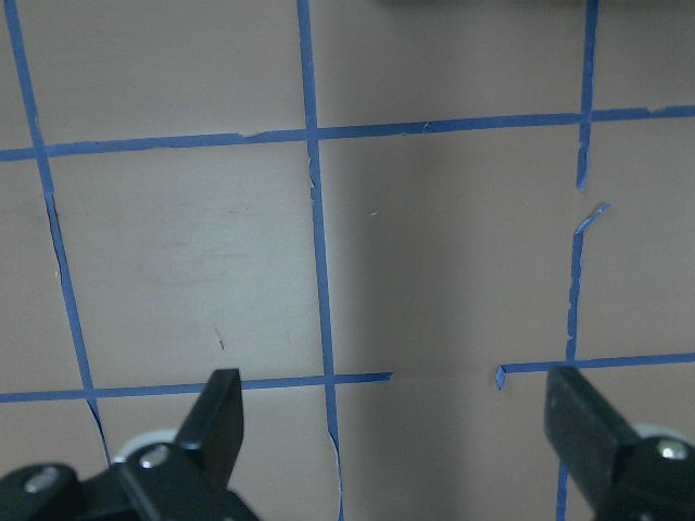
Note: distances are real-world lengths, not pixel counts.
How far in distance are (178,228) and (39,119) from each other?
14.6cm

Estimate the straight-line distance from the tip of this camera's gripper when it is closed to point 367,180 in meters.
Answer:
0.311

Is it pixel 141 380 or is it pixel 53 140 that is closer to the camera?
pixel 53 140

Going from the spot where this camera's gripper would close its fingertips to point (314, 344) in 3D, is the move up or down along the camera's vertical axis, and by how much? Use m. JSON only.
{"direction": "down", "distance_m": 0.045}

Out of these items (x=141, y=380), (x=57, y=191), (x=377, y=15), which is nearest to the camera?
(x=377, y=15)

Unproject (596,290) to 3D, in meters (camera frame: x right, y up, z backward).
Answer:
(0.228, -0.030, -0.481)

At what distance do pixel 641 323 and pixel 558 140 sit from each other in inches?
7.83

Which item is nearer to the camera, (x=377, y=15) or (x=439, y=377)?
(x=377, y=15)

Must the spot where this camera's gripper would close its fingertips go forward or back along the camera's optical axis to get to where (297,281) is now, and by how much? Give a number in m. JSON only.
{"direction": "forward", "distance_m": 0.316}

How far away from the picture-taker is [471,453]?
52.4cm

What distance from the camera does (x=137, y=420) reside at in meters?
0.510

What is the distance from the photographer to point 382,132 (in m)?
0.441

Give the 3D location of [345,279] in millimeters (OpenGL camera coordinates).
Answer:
(-10, -20, -475)

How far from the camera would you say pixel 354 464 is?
20.69 inches

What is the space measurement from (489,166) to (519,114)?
1.98 inches

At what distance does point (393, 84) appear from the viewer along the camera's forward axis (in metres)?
0.431

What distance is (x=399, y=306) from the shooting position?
48.2 cm

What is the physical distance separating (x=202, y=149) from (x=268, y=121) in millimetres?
63

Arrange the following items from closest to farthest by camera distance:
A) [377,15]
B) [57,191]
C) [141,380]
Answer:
[377,15] → [57,191] → [141,380]

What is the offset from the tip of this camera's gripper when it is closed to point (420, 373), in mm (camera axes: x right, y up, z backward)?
(52, -75, -341)

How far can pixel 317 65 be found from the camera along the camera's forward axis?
1.397 feet

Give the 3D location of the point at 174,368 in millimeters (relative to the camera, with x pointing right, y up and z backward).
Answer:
(-178, -108, -496)

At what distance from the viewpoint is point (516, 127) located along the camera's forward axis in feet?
1.448

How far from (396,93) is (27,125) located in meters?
0.318

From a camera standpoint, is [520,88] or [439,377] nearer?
[520,88]

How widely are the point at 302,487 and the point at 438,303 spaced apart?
24.5cm

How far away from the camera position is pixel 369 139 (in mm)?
442
